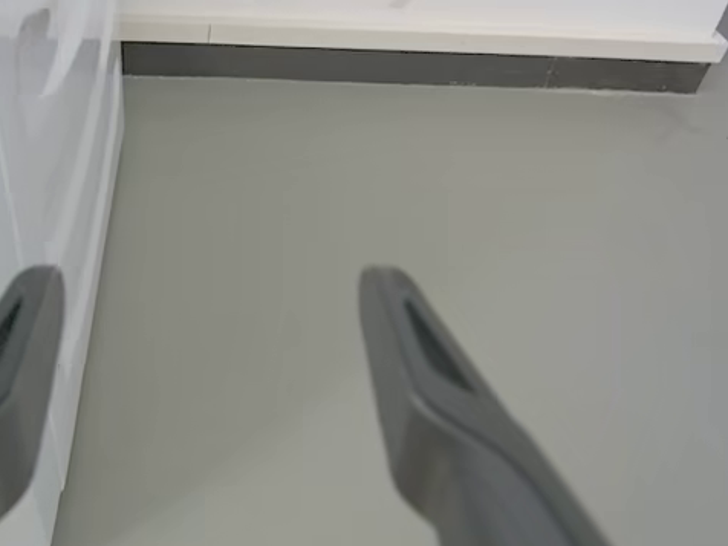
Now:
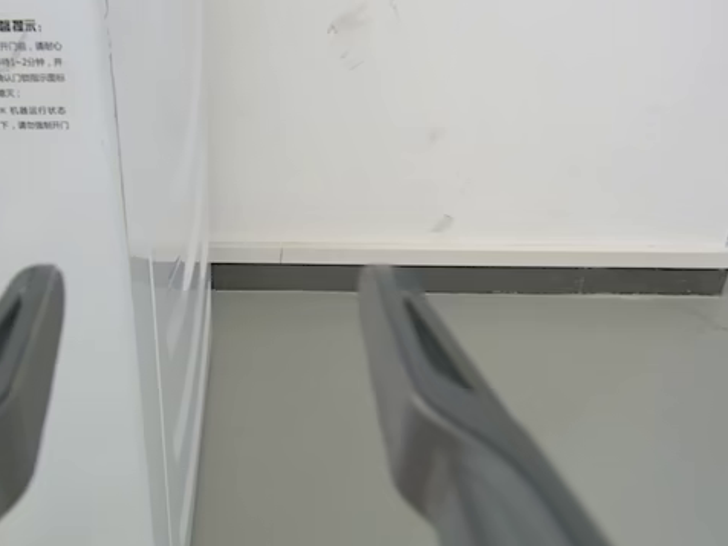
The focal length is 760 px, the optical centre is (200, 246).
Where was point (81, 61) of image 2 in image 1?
out of view
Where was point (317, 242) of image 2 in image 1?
[251, 17]
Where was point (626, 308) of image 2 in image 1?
[594, 105]
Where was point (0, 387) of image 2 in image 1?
on the gripper
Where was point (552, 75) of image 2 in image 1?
out of view
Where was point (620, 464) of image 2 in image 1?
[576, 278]
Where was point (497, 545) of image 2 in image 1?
on the gripper
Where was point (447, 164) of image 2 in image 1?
out of view
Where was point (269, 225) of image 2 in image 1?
out of view
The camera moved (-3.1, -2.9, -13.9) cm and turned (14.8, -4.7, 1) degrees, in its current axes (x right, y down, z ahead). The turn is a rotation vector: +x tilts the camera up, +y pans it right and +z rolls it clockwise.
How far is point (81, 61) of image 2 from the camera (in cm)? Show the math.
Match in image 1: out of view, so can't triangulate
Estimated depth: about 30.5 cm
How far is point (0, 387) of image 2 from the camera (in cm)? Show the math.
Match in image 1: it moves with the camera, so can't triangulate
Estimated depth: about 8.8 cm
